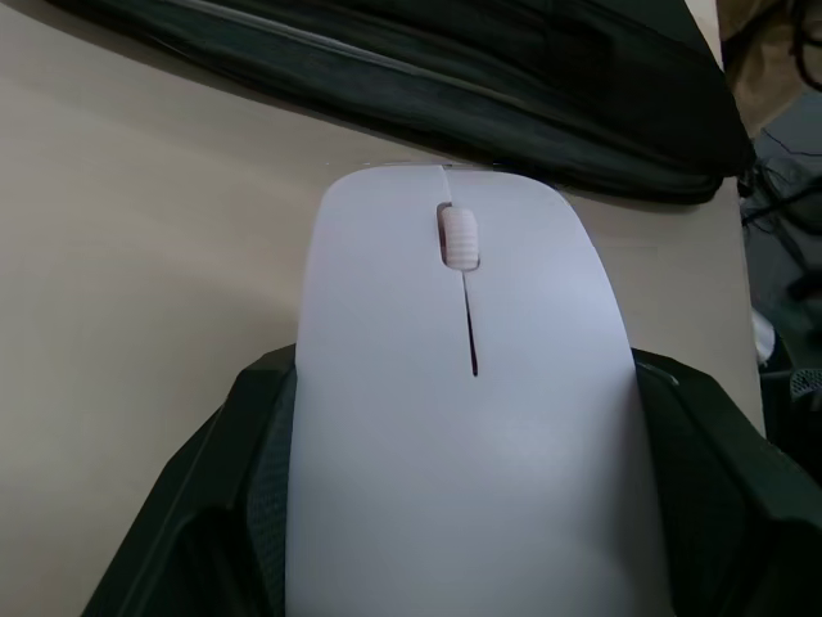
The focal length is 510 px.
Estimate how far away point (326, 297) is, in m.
0.086
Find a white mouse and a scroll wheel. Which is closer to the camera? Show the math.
White mouse: at (455, 491), depth ≈ 7.2 cm
Scroll wheel: at (460, 234), depth ≈ 9.3 cm
Comparison: 7.2 < 9.3
Answer: white mouse
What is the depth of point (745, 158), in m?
0.273
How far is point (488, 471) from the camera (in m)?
0.073
